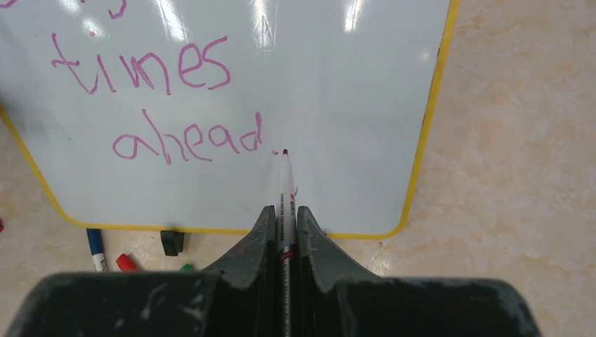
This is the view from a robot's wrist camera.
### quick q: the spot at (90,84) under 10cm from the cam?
No.

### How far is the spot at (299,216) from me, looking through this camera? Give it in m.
0.120m.

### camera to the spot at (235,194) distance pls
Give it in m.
0.279m.

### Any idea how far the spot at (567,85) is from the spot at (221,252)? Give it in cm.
44.5cm.

